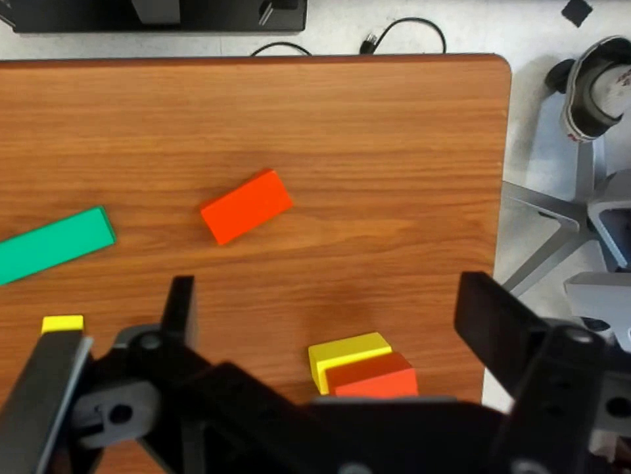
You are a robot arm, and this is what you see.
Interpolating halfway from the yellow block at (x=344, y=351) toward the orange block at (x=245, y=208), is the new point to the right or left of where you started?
left
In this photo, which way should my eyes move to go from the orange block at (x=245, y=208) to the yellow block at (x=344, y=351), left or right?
right
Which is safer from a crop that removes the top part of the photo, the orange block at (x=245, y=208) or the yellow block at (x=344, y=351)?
the yellow block
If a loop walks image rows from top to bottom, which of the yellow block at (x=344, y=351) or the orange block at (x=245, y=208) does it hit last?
the yellow block
